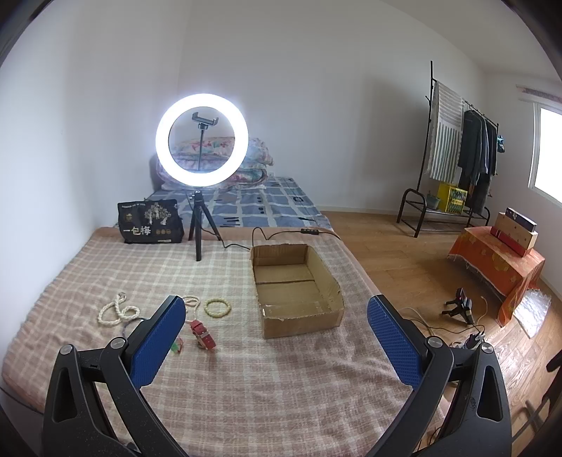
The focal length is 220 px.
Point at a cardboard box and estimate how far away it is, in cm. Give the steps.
Position in the image: (299, 295)
Opposite edges: (257, 293), (336, 281)
Size in the image = √((336 − 257)² + (293 − 281)²) = 80 px
Real size ≈ 18.4 cm
Depth = focal length × real size / size in the image = 220 × 18.4 / 80 = 50.6 cm
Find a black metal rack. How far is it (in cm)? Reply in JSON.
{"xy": [412, 204], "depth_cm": 174.7}
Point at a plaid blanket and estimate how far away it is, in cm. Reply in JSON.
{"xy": [326, 392], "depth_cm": 28.0}
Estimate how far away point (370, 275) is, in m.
1.14
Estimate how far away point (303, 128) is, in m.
1.66
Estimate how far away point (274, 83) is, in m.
1.45
